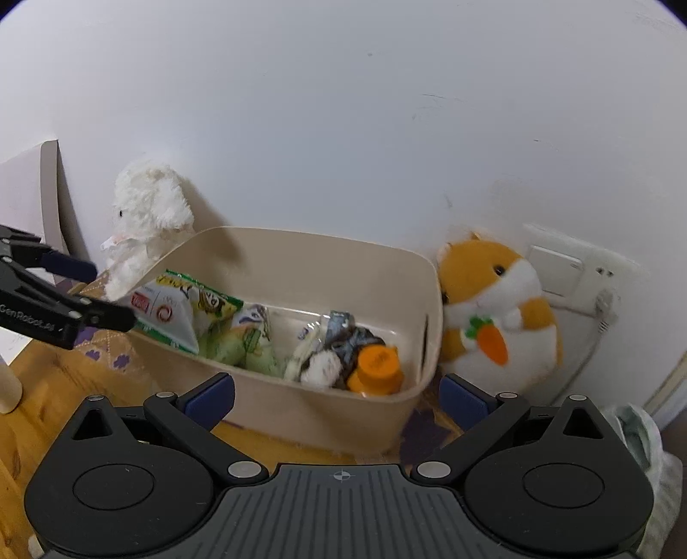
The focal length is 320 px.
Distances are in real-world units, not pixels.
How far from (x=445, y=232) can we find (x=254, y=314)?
0.22 meters

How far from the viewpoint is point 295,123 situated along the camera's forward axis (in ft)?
0.98

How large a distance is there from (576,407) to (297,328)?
35.5 centimetres

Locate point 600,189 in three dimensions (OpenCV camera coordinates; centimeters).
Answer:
(26.9, -11.4, 23.4)

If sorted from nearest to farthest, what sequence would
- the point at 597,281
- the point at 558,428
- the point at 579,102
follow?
the point at 558,428 < the point at 579,102 < the point at 597,281

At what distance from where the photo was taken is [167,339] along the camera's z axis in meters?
0.24

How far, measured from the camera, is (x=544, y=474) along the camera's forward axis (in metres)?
0.05

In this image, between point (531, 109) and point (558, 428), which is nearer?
point (558, 428)

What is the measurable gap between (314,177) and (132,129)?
0.30 m

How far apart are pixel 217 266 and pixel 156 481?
39.2 centimetres

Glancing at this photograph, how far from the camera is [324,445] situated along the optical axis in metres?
0.27

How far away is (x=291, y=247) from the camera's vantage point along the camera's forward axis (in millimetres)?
382

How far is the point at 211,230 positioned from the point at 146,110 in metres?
0.20

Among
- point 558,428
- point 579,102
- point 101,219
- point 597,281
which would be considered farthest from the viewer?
point 101,219

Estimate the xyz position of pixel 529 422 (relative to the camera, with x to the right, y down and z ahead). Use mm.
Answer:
(54, 34, 74)

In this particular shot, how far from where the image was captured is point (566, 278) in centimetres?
29.6

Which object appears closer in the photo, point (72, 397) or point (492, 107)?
point (492, 107)

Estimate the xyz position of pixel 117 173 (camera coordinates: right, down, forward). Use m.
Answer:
(-0.359, -0.205, 0.400)

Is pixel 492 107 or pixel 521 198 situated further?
pixel 521 198

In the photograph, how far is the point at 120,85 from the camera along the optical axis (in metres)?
0.30

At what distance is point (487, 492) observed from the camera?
47mm

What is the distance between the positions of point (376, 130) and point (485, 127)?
0.349 ft

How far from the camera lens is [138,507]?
40 mm
